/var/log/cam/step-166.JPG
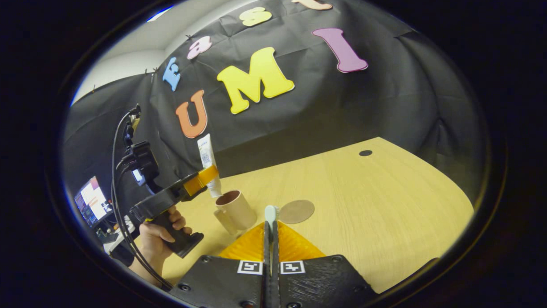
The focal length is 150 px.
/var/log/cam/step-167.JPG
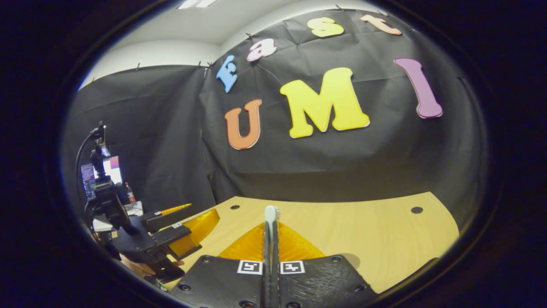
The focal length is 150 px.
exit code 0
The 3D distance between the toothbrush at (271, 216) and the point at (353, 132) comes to 19.3 inches.
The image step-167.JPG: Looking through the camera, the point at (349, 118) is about 19.0 inches away.
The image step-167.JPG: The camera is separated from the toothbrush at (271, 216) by 5.5 inches.
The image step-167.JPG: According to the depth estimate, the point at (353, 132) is 18.9 inches from the camera.
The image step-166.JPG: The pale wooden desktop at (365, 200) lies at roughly 9.8 inches from the camera.
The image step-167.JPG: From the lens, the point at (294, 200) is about 25.9 inches away.
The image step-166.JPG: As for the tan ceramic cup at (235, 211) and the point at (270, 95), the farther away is the point at (270, 95).
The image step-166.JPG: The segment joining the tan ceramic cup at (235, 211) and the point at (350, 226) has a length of 9.4 inches.
